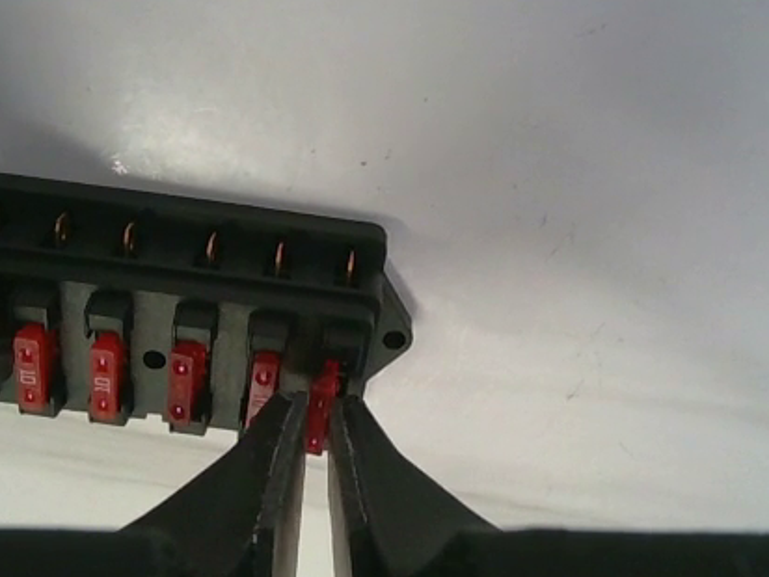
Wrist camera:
Operator: Operator question: is the tiny red fuse @ x=36, y=347 on the right of the gripper?
Robot: no
Operator: What lateral offset do the fingertips have to make up to be aligned with the small red fuse @ x=188, y=356? A rough figure will do.
Robot: About 1 inch left.
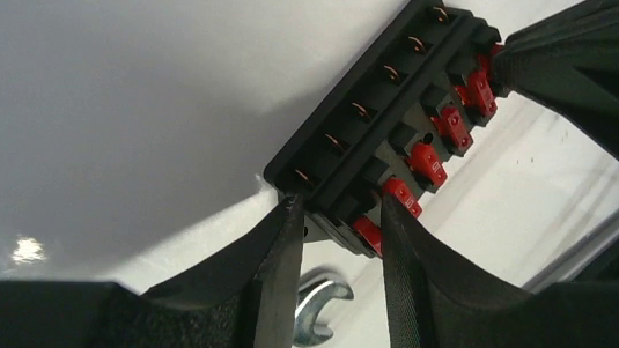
Operator: Operator question: is the red fuse @ x=393, y=186 on the right of the gripper?
Robot: yes
